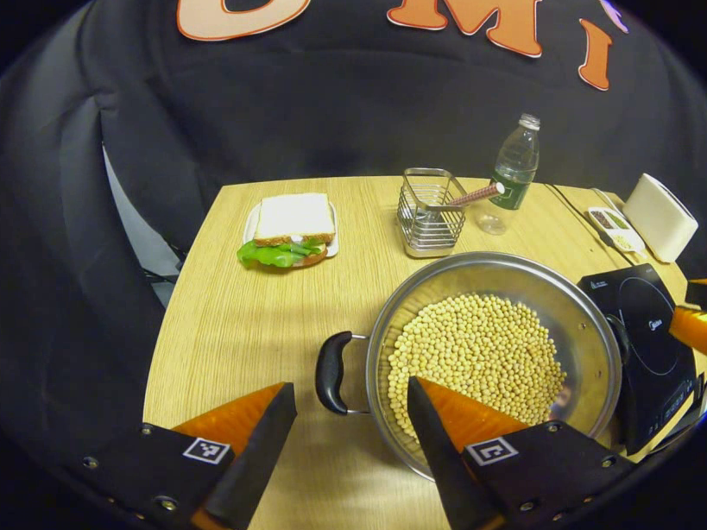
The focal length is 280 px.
Prompt: If a robot cleared objects in order of distance from the camera, farthest first, would the black side handle at column 329, row 365 be cleared before the sandwich at column 294, row 233?
Response: No

Prompt: If the black side handle at column 329, row 365 gets picked up only if it is not farther from the camera than the sandwich at column 294, row 233, does the black side handle at column 329, row 365 get picked up?
Response: Yes

